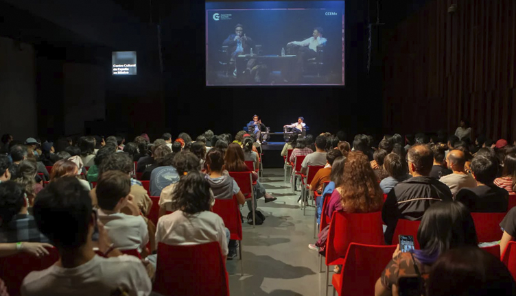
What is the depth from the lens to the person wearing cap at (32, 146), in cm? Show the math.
Edges: (26, 138), (39, 155)
Real span across the view: about 33.2 cm
Span in the image = sqrt((39 - 26)^2 + (155 - 138)^2) = 21 px
Focal length: about 430 px
Distance = focal length * real span / span in the image = 430 * 33.2 / 21 = 679.8 cm
